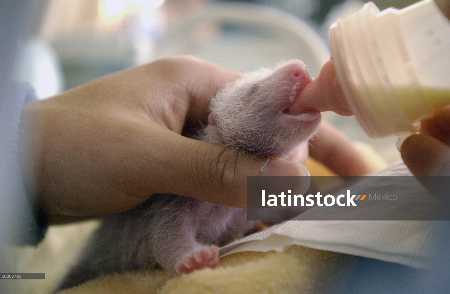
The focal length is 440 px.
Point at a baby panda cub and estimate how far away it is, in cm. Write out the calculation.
Pixel: (193, 218)
Opposite edges: (58, 289), (309, 75)
Apparent size = √((309 − 58)² + (289 − 75)²) = 330 px
Actual size ≈ 18.5 cm
Distance from the camera = focal length × actual size ÷ apparent size = 440 × 18.5 ÷ 330 = 24.7 cm
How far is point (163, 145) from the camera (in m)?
0.230
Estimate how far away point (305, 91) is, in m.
0.208
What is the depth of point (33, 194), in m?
0.249
